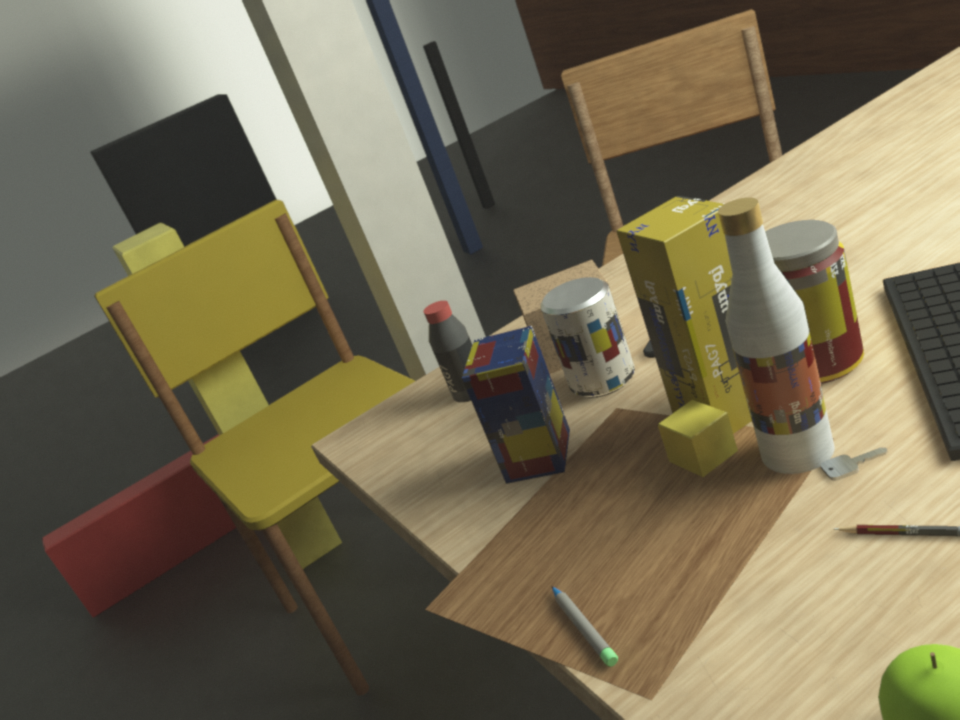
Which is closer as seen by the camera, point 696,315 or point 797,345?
point 797,345

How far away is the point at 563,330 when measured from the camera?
955 mm

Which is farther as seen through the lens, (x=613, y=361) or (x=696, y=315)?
(x=613, y=361)

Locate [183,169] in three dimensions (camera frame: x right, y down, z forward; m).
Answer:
(-1.154, -0.742, 3.634)

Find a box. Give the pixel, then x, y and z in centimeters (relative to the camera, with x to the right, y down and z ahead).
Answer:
[687,302], at (17.5, -4.8, 78.6)

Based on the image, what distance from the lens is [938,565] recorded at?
642mm

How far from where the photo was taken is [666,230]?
0.777m

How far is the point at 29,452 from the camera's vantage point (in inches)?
142.76

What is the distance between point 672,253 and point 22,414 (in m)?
3.936

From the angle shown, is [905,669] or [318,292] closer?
[905,669]

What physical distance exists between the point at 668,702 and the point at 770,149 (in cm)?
167.0

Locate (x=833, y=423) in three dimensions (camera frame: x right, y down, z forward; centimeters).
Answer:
(30.8, 5.5, 81.5)

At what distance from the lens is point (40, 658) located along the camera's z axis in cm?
235.4

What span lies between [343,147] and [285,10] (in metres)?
0.281

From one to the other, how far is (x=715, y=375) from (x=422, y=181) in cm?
130.5

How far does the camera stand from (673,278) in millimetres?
774

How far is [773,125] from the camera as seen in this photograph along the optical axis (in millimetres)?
2027

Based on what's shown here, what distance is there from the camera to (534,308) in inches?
40.90

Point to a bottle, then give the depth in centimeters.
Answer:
(449, 346), 105.0 centimeters
